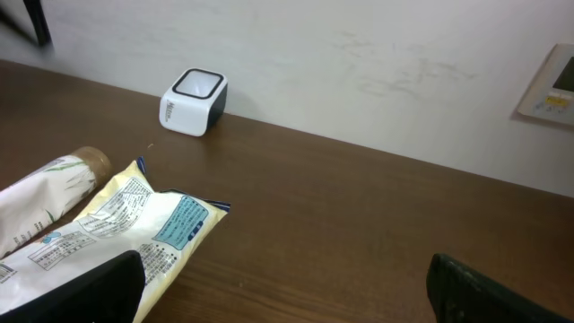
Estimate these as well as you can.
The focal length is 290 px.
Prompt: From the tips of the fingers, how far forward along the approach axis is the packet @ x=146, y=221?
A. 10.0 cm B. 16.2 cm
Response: B

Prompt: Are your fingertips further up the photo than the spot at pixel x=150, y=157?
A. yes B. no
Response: B

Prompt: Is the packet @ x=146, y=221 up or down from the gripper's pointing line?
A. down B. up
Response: A

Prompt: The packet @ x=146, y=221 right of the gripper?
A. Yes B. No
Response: B

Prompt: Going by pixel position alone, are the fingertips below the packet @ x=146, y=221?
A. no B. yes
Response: B

